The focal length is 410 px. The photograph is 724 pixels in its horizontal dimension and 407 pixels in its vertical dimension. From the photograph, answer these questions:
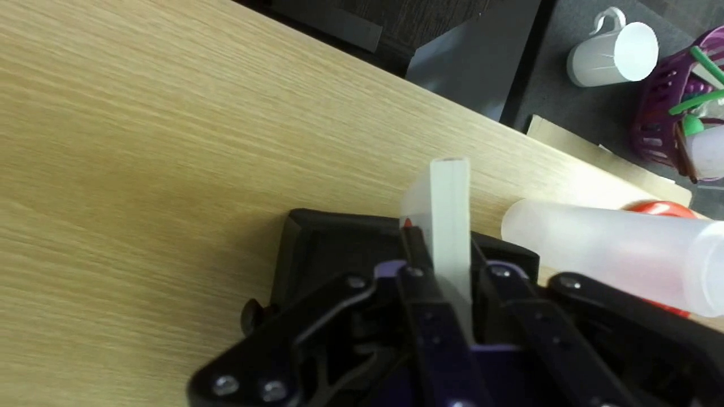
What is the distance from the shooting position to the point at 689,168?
595mm

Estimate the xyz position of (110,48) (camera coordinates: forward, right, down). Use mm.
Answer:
(246, -149, -94)

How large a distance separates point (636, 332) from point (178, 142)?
0.255m

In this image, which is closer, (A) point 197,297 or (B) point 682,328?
(B) point 682,328

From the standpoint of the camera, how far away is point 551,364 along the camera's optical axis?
8.2 centimetres

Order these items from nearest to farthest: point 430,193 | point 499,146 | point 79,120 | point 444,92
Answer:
point 430,193 → point 79,120 → point 499,146 → point 444,92

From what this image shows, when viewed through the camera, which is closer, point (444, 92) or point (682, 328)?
point (682, 328)

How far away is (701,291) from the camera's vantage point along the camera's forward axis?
218 millimetres

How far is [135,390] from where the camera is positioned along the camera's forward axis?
273 millimetres

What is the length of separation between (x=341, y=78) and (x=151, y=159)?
136mm

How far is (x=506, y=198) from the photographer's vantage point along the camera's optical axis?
345mm

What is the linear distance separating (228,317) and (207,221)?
0.069 metres

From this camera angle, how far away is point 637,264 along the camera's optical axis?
24.3cm

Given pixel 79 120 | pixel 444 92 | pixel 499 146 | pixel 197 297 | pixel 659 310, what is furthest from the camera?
pixel 444 92

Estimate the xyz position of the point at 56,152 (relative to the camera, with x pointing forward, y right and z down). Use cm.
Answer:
(24.3, -17.9, -3.2)

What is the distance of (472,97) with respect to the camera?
23.81 inches

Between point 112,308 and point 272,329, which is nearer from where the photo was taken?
point 272,329

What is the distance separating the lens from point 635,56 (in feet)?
1.784

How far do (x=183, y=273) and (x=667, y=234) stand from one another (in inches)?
11.57

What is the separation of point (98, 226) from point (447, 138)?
0.808 feet

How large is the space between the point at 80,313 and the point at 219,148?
133 millimetres

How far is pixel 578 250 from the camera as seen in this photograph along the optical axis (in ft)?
0.912

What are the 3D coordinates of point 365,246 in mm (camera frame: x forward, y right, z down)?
(292, 2, 28)
